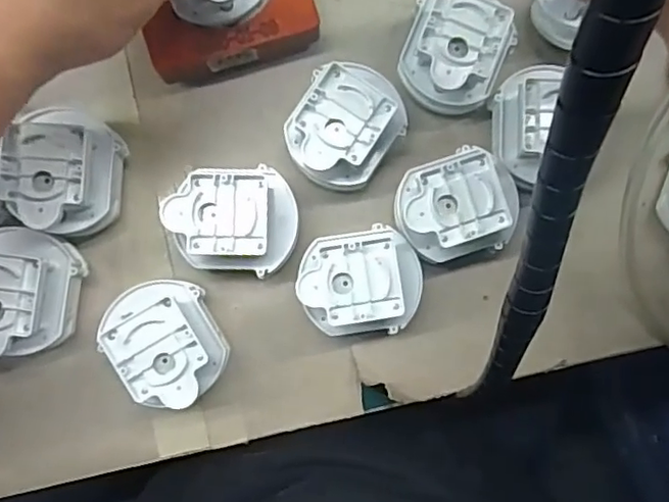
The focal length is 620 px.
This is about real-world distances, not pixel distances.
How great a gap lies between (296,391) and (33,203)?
181mm

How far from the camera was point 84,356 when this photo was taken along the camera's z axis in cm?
37.8

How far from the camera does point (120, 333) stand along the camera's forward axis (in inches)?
13.11

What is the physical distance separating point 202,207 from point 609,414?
0.754 metres

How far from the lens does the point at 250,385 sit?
380 millimetres

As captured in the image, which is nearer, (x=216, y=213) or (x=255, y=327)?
(x=216, y=213)

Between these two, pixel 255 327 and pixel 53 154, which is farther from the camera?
pixel 255 327

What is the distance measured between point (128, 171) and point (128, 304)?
8.6 cm

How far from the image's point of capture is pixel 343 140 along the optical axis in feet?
1.131

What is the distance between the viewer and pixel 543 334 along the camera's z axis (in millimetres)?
383

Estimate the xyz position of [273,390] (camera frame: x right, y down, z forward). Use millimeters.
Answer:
(-37, 86, 379)

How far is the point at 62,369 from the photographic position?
37.8 cm

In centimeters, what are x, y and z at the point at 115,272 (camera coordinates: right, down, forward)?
(-13.2, 1.4, 38.5)

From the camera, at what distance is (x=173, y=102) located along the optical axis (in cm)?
39.7

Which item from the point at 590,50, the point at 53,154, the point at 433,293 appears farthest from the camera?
the point at 433,293

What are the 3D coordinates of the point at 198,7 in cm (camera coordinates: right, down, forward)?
(-7.6, -13.7, 36.4)

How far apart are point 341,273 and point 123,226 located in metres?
0.145

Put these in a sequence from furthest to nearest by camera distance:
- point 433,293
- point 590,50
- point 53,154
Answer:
point 433,293
point 53,154
point 590,50

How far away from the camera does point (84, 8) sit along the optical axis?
262 millimetres

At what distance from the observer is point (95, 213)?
1.188ft

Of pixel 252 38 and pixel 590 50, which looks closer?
pixel 590 50

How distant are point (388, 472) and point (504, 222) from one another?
0.493 feet
